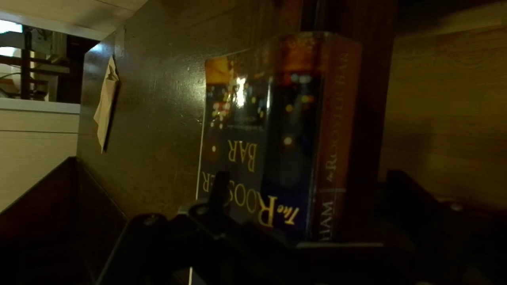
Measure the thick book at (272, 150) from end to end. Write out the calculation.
True size ≈ 10.2 cm
Edges: (265, 226), (285, 35)
Size in pixels = √((285 - 265)² + (226 - 35)²) = 192 px
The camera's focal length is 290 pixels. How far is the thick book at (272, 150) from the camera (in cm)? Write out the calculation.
Distance = focal length × true size / size in pixels = 290 × 10.2 / 192 = 15.4 cm
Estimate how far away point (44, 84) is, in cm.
223.5
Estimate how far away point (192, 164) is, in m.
0.298
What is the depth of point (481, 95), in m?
0.783
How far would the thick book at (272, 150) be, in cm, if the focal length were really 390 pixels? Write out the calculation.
Distance = focal length × true size / size in pixels = 390 × 10.2 / 192 = 20.7 cm
